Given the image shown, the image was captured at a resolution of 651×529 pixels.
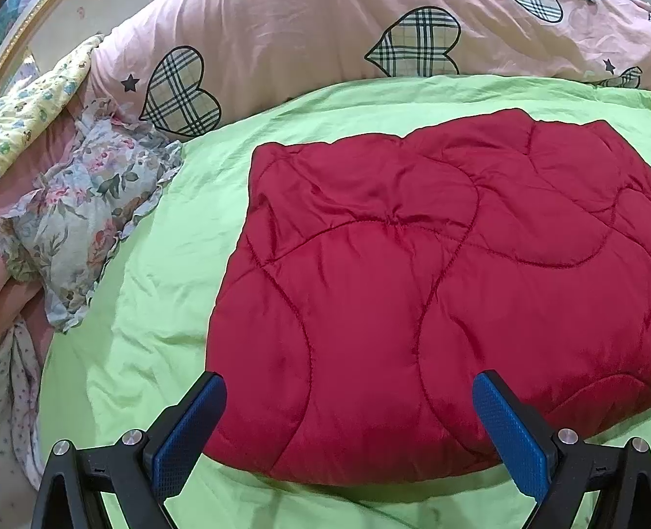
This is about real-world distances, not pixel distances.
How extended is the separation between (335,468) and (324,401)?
4.4 cm

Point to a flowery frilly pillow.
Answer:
[86,217]

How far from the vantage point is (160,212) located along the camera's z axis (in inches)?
19.44

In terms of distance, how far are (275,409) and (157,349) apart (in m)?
0.224

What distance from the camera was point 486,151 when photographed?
22.7 centimetres

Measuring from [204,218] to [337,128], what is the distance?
0.853 ft

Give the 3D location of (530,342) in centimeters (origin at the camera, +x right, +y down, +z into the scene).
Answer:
(11.0, 4.1, 13.1)

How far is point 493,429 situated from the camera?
0.261 feet

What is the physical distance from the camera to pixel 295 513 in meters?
0.172

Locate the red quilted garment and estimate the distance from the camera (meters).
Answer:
[447, 284], 0.170 meters

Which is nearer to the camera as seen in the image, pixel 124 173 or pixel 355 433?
pixel 355 433

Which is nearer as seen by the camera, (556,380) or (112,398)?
(556,380)

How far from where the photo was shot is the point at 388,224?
21.6 cm

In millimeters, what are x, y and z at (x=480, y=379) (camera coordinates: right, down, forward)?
(59, 43, 97)

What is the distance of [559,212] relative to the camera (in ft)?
0.547

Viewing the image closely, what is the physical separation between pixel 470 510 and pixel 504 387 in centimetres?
16.2

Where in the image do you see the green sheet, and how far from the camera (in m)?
[159, 294], 0.367 m

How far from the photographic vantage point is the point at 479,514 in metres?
0.144

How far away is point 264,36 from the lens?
0.414 m

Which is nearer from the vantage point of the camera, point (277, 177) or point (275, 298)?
point (275, 298)
